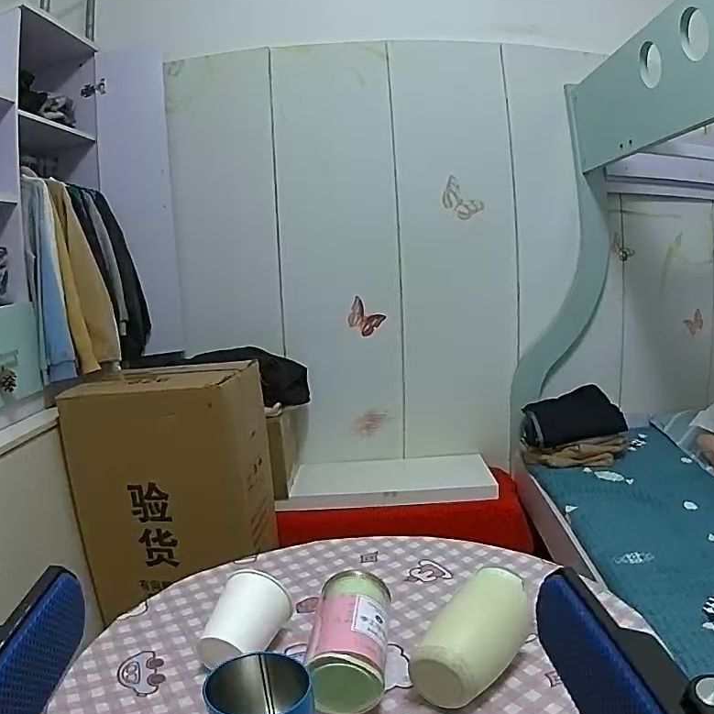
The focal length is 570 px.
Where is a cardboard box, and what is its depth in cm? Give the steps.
Pixel: (284, 423)
Opposite edges: (285, 406), (285, 499)
Apparent span = 499 - 406 = 93 px
Real span: about 28.4 cm
Distance from the camera = focal length * real span / apparent span = 570 * 28.4 / 93 = 174.1 cm
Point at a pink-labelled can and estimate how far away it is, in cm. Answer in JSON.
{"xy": [350, 630], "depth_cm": 43.2}
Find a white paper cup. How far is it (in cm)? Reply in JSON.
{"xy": [253, 605], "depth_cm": 49.8}
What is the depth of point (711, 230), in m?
1.610
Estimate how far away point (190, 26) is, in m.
1.669
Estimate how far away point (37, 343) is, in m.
1.366
